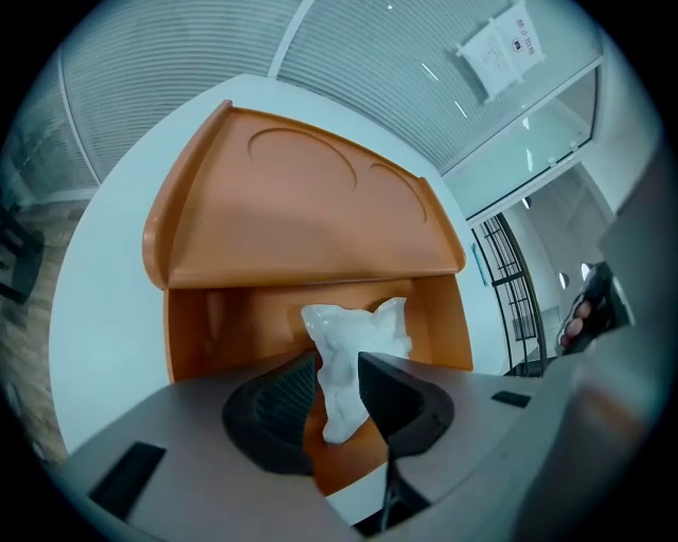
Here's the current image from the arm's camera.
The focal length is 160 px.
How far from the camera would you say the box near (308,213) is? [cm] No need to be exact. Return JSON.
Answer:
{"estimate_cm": 9}
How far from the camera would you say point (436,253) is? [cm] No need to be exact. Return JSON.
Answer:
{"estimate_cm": 15}
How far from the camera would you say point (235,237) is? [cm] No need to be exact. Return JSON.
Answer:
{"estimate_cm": 6}
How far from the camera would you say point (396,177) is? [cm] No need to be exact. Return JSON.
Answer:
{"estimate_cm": 17}
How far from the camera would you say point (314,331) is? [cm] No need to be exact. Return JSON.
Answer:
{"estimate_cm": 12}
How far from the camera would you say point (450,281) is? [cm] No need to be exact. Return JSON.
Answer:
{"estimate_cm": 17}
